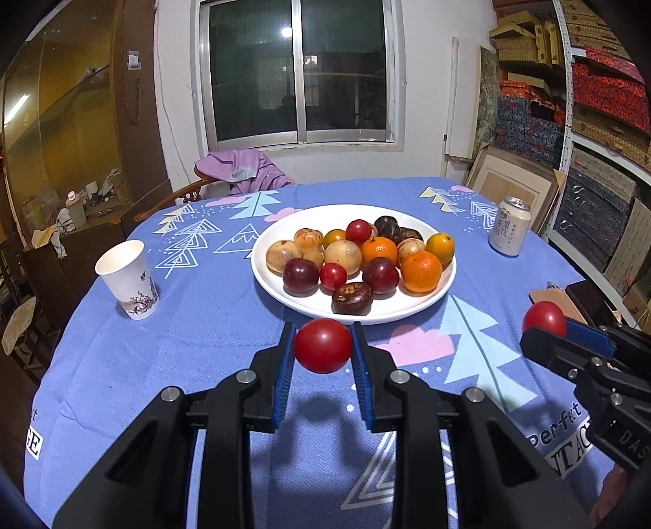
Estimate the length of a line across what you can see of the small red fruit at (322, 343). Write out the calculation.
Physical size ≈ 2.7 cm
Opposite edges: (322, 318), (322, 374)
Size in the image = 374 − 318 = 56 px
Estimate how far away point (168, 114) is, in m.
0.979
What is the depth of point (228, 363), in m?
0.212
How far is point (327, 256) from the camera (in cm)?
28.8
